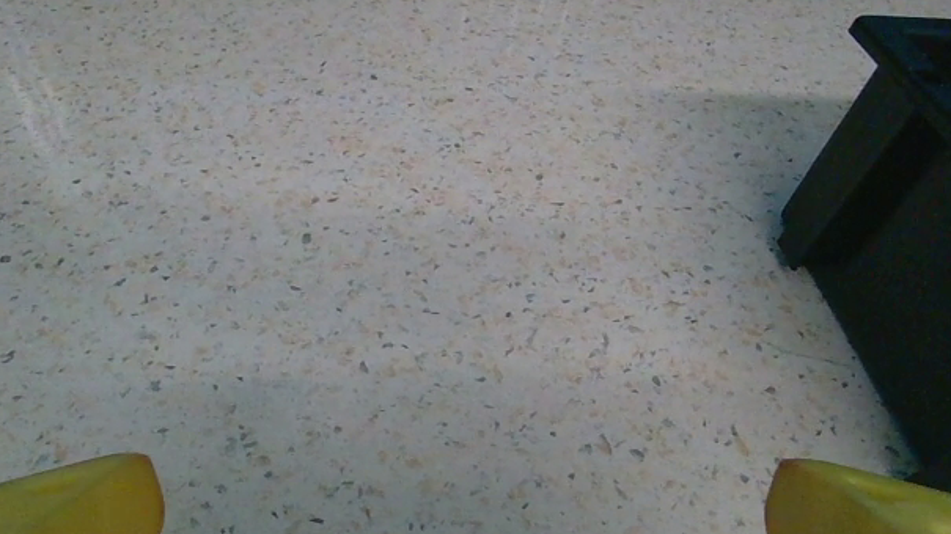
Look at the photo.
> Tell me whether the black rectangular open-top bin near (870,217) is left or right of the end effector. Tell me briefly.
Hmm, right.
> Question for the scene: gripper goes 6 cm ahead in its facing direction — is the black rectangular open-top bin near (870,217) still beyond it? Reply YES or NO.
YES
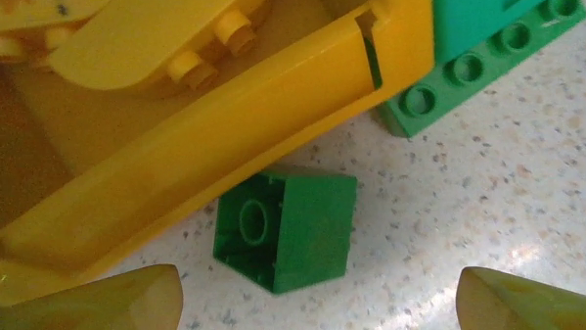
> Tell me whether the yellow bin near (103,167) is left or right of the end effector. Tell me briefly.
Hmm, left.
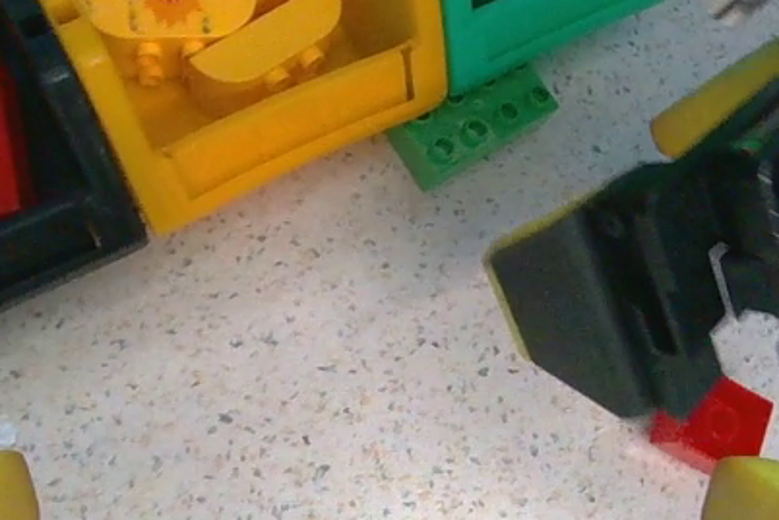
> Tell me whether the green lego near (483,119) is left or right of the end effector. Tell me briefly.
Hmm, right.
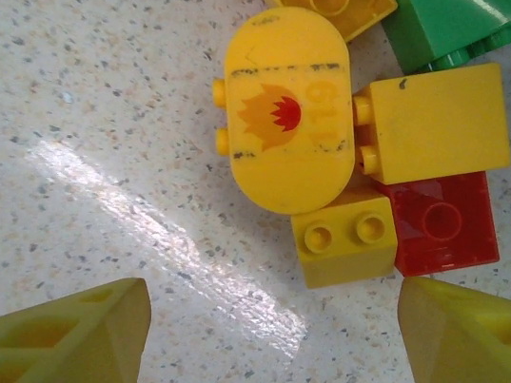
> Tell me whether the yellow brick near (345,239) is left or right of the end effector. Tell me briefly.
Hmm, right.
